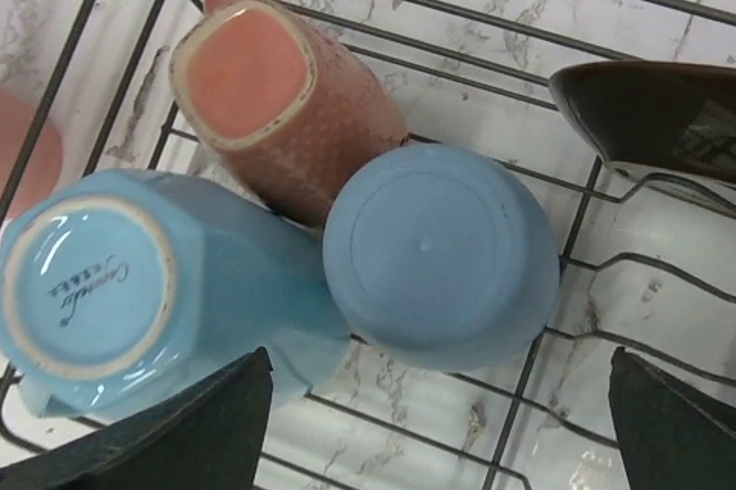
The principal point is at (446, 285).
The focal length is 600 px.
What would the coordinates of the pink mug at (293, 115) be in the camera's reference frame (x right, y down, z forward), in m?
(-0.044, -0.049, 0.172)
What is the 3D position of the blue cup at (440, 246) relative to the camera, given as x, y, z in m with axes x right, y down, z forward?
(-0.001, -0.009, 0.147)
